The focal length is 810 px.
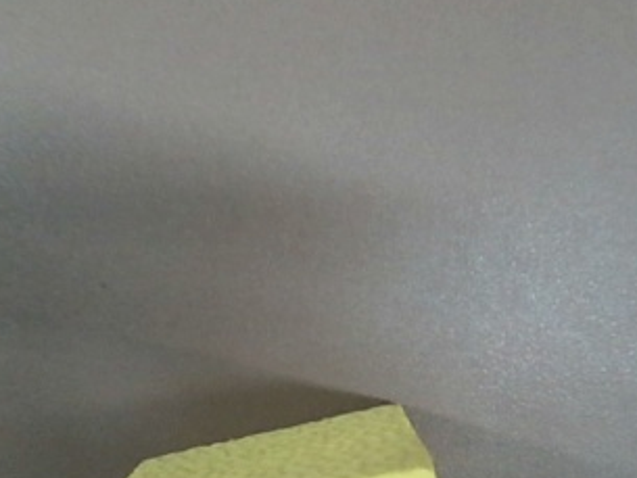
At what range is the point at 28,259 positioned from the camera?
0.603ft

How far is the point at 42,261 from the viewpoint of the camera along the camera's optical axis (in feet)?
0.603

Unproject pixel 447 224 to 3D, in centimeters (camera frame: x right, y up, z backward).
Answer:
(2.9, 0.3, -18.3)

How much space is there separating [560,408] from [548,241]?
1.51 inches

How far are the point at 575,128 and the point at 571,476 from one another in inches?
3.14

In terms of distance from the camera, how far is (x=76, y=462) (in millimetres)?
182

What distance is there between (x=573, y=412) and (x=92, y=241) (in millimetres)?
116

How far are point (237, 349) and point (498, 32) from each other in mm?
92

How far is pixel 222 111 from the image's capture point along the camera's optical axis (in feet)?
0.605

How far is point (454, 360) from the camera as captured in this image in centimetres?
18.2

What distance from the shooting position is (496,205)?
0.183 metres

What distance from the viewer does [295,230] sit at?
183 millimetres

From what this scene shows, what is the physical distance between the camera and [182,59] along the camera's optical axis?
0.607 feet

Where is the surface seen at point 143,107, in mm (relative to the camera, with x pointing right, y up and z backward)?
(-39, 29, -185)

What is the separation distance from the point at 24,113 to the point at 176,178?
0.037 metres

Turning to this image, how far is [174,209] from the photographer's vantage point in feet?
0.603

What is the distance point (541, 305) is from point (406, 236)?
0.114 ft

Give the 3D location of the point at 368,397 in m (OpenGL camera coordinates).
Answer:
(0.012, -0.036, -0.182)
